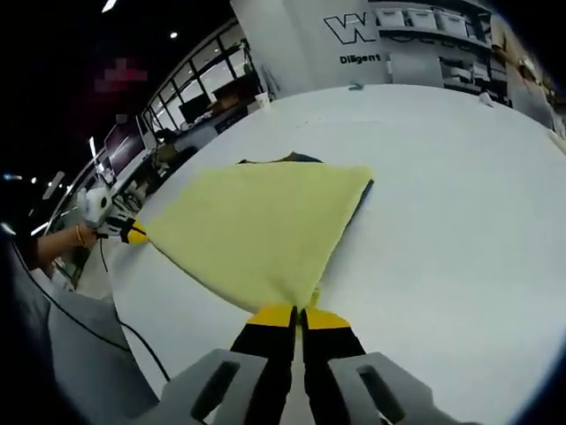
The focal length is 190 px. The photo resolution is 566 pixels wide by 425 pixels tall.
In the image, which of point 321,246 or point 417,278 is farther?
point 321,246

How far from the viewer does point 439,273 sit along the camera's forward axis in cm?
11.5

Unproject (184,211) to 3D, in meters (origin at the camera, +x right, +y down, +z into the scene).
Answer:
(-0.208, -0.020, 0.313)

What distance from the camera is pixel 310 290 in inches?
5.45

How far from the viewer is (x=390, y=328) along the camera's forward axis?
105mm

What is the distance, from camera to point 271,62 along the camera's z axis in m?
1.84

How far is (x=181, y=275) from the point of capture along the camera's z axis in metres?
0.21

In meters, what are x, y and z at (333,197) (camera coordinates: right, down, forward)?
(0.044, -0.027, 0.201)

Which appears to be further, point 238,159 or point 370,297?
point 238,159

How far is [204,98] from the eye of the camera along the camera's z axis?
2317 millimetres

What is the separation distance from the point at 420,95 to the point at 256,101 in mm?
2325

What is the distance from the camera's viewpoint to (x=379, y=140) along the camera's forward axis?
27.8 cm

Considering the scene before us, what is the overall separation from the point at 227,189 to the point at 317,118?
1.072ft

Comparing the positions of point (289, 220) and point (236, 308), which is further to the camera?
point (289, 220)

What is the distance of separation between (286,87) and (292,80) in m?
0.14

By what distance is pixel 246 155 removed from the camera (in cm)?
41.1

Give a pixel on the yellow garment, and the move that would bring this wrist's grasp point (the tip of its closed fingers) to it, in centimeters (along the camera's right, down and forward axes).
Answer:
(256,230), offset (-5.2, -4.5, 7.9)

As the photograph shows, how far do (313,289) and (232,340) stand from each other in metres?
0.09
